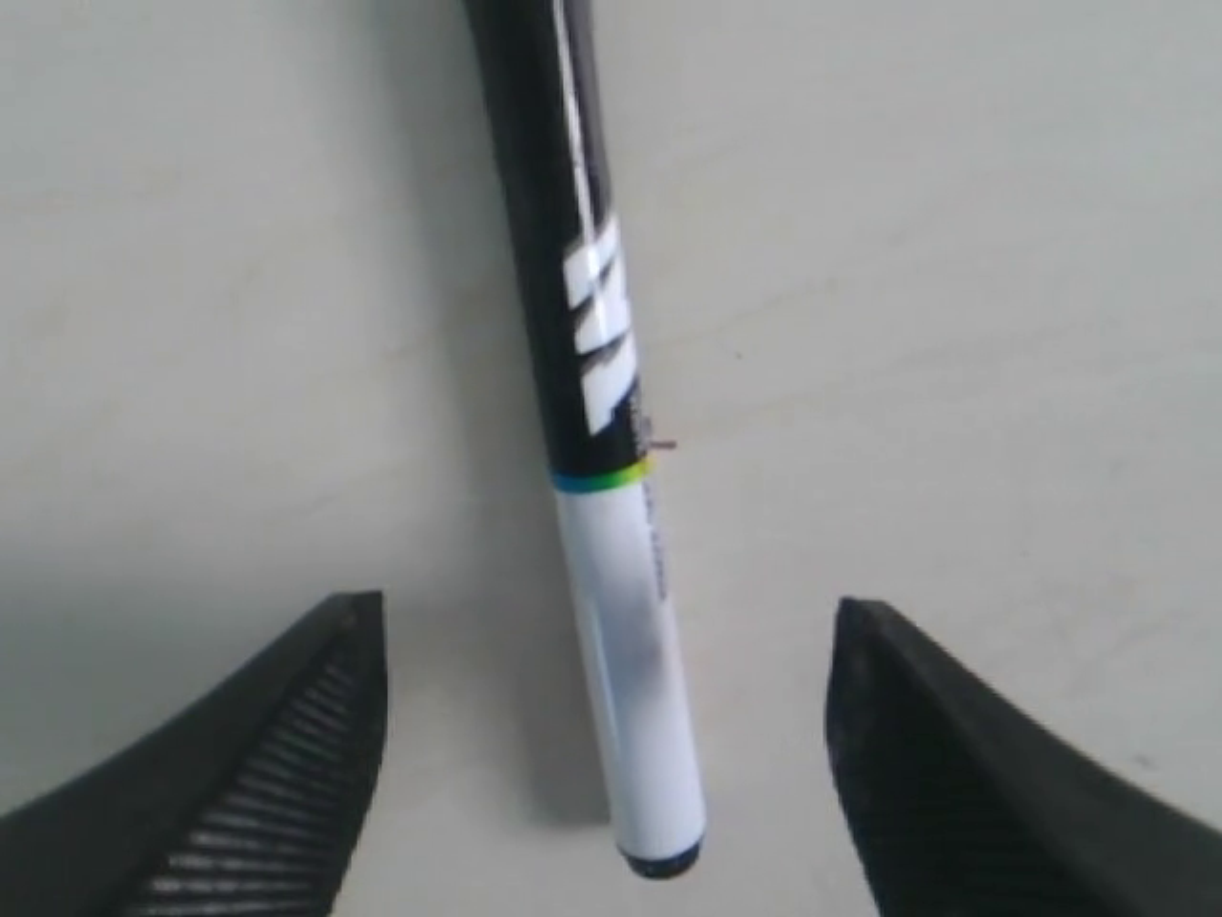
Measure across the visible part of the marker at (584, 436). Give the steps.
True size ≈ 1.4 cm
Edge pixels: (546, 443), (646, 425)
Apparent size = √((646 − 546)² + (443 − 425)²) = 102 px
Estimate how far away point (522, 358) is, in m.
0.142
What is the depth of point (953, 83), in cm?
13.0
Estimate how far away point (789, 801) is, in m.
0.166
